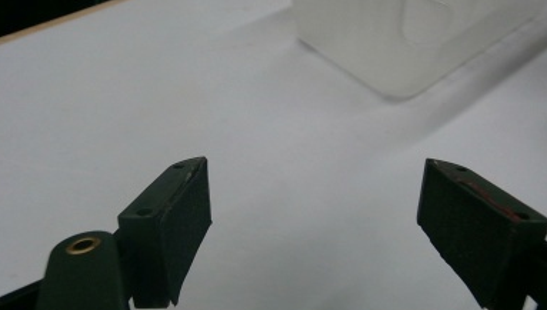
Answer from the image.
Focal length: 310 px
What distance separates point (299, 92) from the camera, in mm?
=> 242 millimeters
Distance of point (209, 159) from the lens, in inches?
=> 8.3 inches
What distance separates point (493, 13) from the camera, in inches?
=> 8.1 inches
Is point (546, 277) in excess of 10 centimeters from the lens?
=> Nope
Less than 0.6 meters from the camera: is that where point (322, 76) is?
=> Yep
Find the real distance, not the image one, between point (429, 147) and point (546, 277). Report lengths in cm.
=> 14.6 centimeters
